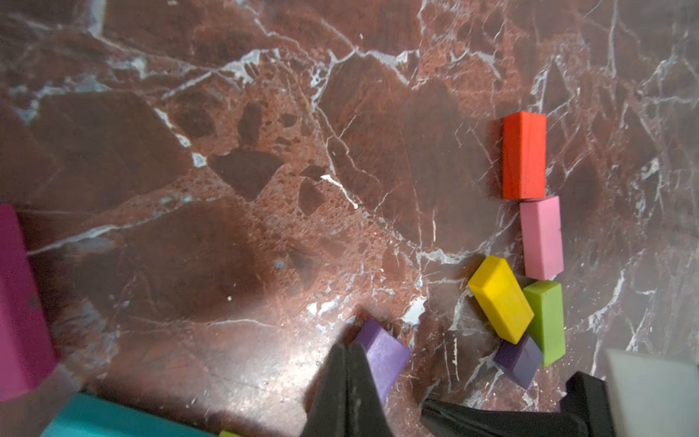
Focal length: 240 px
Pixel <410, 114> lies at roughly 156mm from the camera.
Looking through the camera, pixel <241, 78> is about 116mm away.
As the crow flies, pixel <241, 78> to pixel <335, 115> is 49mm.
The picture puts pixel <335, 115> at a depth of 136mm.
The camera sees pixel <74, 303> at a depth of 96mm.
